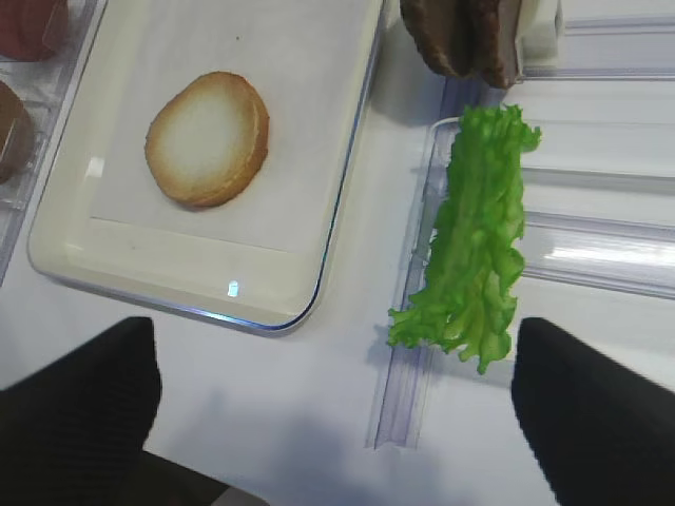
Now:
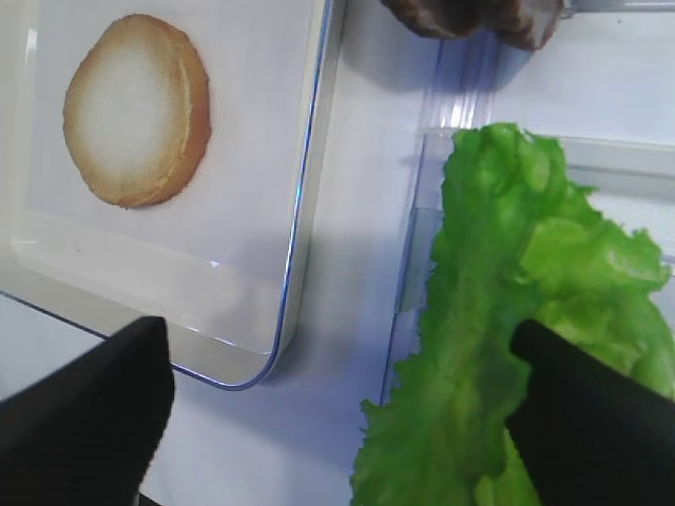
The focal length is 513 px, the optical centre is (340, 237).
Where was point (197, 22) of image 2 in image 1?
[263, 81]
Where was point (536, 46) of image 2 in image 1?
[505, 85]
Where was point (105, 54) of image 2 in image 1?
[191, 97]
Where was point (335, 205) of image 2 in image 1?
[361, 201]
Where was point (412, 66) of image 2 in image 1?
[421, 111]
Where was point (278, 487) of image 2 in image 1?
[299, 427]
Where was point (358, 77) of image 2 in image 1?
[382, 117]
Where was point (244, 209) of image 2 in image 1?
[288, 207]
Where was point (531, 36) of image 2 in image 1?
[502, 74]
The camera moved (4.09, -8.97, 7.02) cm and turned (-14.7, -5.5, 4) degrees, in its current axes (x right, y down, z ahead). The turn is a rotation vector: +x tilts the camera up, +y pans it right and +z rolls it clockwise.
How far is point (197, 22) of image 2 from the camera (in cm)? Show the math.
In image 1: (263, 81)
Lens distortion: small
Corrected for the turn = (263, 81) rotated by (14.7, 5.5, -4) degrees = (290, -71)
Parallax in x = 290 - 197 = 93 px
Pixels from centre = 290 - 340 = -50 px
Depth = (focal length * move right - pixels from centre * move ahead) / parallax = (513 * 4.09 - (-50) * 7.02) / 93 = (2098.17 - (-351)) / 93 = 2449.17 / 93 = 26.3 cm
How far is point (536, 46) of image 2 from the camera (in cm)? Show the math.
In image 1: (505, 85)
Lens distortion: small
Corrected for the turn = (505, 85) rotated by (14.7, 5.5, -4) degrees = (569, -99)
Parallax in y = -99 - 46 = -145 px
Pixels from centre = -99 - 237 = -336 px
Depth = (focal length * move down - pixels from centre * move ahead) / parallax = (513 * (-8.97) - (-336) * 7.02) / (-145) = (-4601.61 - (-2358.72)) / (-145) = -2242.89 / (-145) = 15.5 cm
